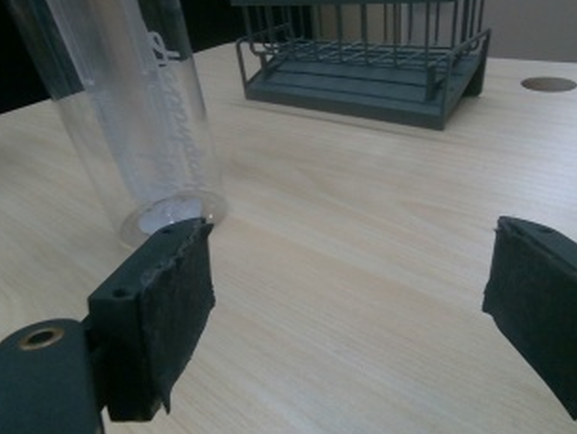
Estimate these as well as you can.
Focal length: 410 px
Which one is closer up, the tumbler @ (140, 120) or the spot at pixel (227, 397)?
spot at pixel (227, 397)

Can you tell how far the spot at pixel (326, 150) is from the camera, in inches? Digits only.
12.9

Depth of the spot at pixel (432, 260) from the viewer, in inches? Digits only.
8.2

